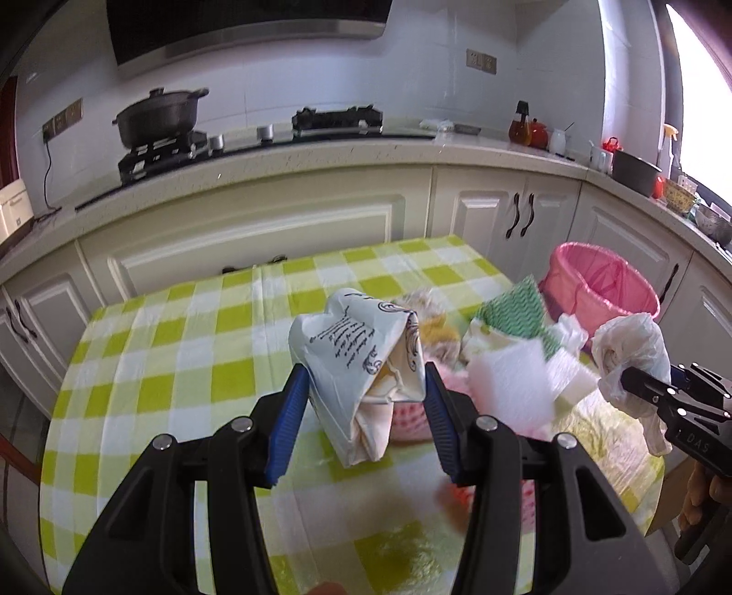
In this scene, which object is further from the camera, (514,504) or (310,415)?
(310,415)

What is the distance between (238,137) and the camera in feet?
2.611

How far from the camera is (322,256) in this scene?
0.519 m

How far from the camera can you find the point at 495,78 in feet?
2.920

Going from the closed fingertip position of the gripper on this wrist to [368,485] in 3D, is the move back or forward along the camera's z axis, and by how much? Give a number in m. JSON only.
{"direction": "forward", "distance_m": 0.079}

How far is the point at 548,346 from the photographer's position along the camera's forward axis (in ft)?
0.897

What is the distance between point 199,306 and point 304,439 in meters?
0.292

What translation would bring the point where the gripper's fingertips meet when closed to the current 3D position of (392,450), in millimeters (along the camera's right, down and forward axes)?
(26, 104, 107)

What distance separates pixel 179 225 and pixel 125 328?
0.209 m

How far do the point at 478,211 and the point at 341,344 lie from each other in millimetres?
616

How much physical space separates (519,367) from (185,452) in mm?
211

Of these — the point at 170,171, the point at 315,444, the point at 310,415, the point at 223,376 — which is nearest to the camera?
the point at 315,444

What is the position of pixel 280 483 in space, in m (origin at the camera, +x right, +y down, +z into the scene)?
(-0.075, 0.163, 0.208)

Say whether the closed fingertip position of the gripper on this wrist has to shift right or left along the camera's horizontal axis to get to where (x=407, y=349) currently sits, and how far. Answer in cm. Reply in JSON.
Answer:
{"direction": "right", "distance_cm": 1.8}

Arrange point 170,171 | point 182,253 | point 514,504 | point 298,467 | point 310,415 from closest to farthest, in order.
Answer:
point 514,504 < point 298,467 < point 310,415 < point 170,171 < point 182,253

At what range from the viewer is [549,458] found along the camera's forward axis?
0.060 metres

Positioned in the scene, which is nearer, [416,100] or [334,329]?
[334,329]

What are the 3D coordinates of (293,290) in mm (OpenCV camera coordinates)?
(-111, -17, 434)

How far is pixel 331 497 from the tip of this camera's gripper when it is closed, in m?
0.154

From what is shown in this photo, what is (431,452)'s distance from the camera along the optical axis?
23.3 cm

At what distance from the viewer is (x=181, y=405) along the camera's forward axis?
0.263 meters

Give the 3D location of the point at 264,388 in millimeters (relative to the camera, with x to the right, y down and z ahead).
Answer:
(-111, 97, 290)

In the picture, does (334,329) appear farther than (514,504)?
Yes

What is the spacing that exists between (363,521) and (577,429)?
0.814ft

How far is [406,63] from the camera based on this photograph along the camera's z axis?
795mm

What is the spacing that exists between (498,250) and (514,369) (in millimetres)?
617

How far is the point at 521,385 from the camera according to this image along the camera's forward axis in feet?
0.596
